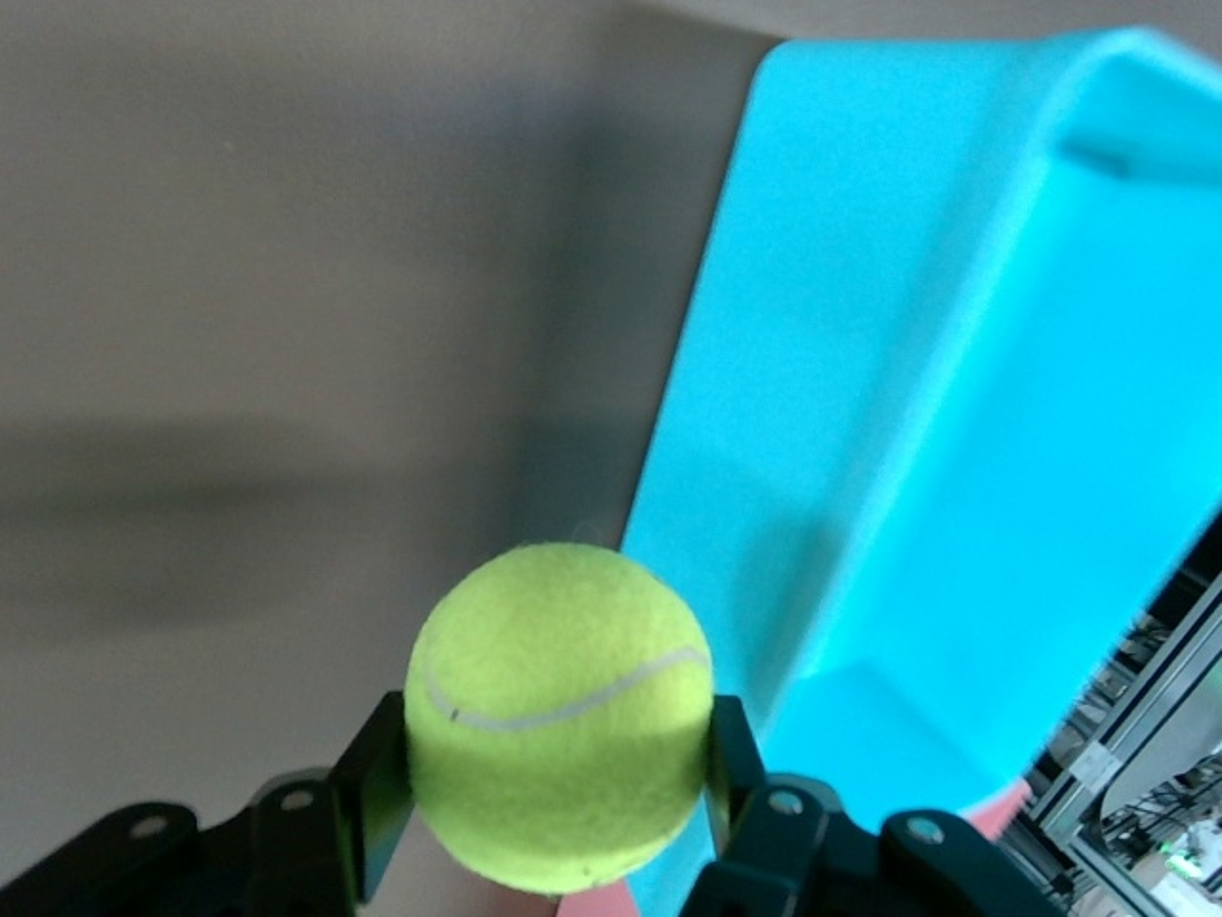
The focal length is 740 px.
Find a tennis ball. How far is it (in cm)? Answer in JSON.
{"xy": [558, 696], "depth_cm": 13.2}
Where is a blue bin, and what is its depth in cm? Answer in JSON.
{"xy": [936, 459], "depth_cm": 37.5}
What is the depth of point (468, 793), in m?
0.131
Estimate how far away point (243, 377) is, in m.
0.179
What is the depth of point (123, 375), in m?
0.165
